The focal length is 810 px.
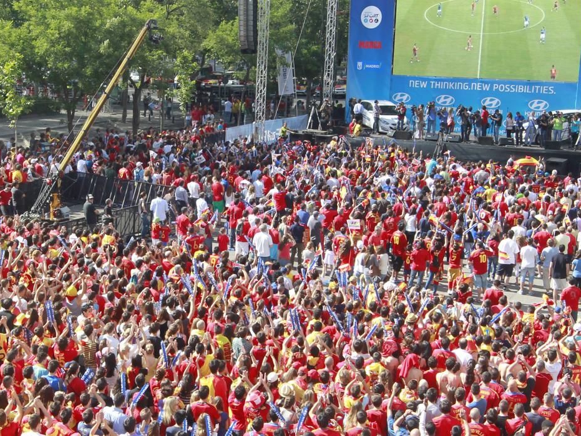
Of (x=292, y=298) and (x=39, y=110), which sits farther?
(x=39, y=110)

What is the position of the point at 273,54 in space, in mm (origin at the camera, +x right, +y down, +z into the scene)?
(-804, -7538, 37278)

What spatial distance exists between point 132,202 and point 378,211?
6828 millimetres

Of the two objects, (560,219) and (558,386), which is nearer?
(558,386)

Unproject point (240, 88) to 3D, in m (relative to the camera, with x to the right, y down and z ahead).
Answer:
(-2.58, -6.68, 41.80)

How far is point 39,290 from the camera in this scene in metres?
10.9

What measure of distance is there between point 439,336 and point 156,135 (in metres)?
18.3

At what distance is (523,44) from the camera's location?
98.7 ft

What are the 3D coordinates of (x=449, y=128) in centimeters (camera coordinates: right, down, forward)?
(573, -323, 2922)

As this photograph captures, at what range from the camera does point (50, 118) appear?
131 ft

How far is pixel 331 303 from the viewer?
10870 mm

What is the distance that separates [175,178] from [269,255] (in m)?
5.74

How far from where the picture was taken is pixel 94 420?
23.5 feet

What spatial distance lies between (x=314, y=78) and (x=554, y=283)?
28485 millimetres

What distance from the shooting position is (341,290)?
1163cm

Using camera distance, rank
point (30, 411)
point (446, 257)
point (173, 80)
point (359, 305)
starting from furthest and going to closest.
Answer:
point (173, 80)
point (446, 257)
point (359, 305)
point (30, 411)

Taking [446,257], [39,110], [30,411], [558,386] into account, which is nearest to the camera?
[30,411]

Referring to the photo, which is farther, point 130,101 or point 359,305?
point 130,101

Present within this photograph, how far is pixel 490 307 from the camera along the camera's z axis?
11287 millimetres

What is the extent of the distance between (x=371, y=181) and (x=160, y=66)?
12.2 metres

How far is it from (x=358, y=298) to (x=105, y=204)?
1187 centimetres

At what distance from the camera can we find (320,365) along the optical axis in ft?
29.9

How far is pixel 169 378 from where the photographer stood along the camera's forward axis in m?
8.65
